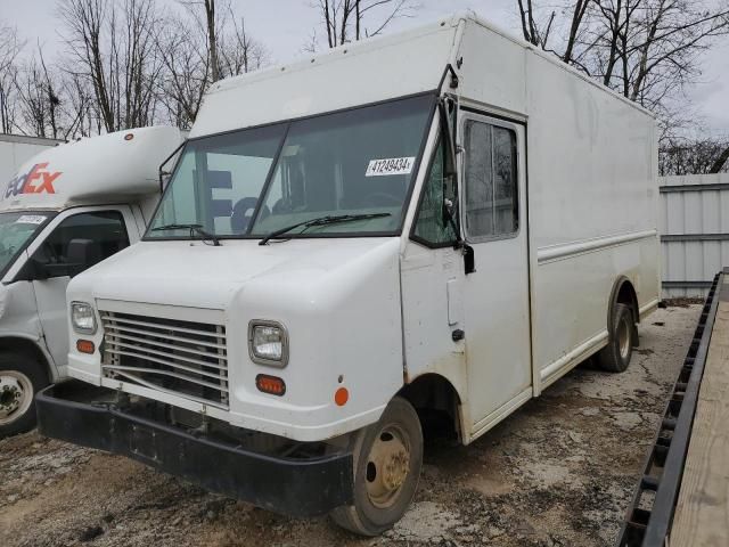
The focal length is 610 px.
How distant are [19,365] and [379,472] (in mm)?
3704

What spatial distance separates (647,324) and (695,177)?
11.1ft

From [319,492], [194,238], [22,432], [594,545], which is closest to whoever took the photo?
[319,492]

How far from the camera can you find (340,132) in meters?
3.74

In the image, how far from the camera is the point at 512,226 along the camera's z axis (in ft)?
14.1

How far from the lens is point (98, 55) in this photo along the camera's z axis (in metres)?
19.7

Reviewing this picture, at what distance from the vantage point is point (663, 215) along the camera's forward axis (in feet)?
37.7

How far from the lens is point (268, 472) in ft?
9.18

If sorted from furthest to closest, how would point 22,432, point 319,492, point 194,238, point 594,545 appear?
point 22,432 → point 194,238 → point 594,545 → point 319,492

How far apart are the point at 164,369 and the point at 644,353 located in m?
6.25

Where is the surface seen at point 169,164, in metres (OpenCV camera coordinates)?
(-1.95, -1.08, 6.09)

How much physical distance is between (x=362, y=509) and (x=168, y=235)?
2264 mm

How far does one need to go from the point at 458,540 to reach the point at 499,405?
1.00 m

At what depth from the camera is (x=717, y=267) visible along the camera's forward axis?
11.1 m

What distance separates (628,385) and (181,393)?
4735 millimetres

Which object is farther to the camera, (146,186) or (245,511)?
(146,186)

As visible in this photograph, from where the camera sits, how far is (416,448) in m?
3.56

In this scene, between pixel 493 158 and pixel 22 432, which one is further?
pixel 22 432

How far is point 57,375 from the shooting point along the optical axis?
562 centimetres

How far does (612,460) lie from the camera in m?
4.40

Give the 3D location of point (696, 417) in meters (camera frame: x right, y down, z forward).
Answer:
(1.59, 0.69, 2.94)

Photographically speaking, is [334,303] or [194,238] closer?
[334,303]

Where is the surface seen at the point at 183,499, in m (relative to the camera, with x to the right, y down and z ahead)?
(-1.18, 1.48, 4.01)
